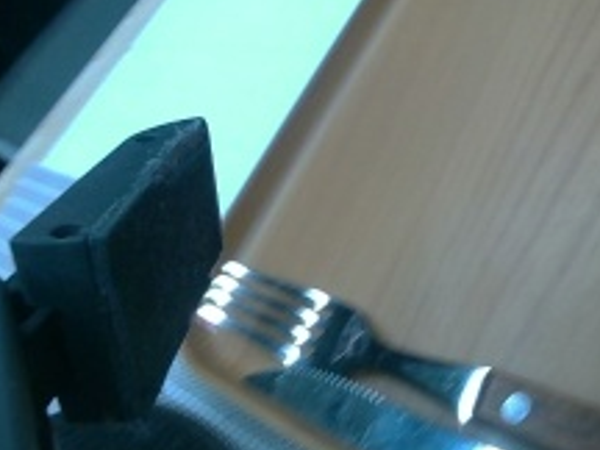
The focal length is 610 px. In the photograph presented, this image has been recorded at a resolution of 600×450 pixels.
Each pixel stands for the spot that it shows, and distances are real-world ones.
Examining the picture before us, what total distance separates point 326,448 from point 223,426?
42mm

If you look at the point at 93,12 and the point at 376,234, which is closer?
the point at 376,234

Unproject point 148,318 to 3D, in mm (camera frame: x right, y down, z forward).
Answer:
(-19, 12, 85)

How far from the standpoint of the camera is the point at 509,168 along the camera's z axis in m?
0.18

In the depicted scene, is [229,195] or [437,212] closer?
[437,212]

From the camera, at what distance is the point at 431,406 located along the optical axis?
15.8 cm

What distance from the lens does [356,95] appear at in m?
0.25

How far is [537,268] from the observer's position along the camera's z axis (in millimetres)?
160

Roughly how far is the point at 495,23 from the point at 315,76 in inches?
3.07

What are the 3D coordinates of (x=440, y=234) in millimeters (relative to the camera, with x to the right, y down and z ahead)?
(44, 3, 185)

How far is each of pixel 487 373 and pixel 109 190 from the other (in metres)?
0.11

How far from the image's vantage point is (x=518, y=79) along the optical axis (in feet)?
0.65

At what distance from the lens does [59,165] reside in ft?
1.26

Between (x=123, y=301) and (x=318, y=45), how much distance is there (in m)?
0.24

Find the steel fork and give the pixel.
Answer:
[295,320]

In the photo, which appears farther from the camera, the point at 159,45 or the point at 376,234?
the point at 159,45

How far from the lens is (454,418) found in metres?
0.15

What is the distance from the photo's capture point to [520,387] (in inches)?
5.67
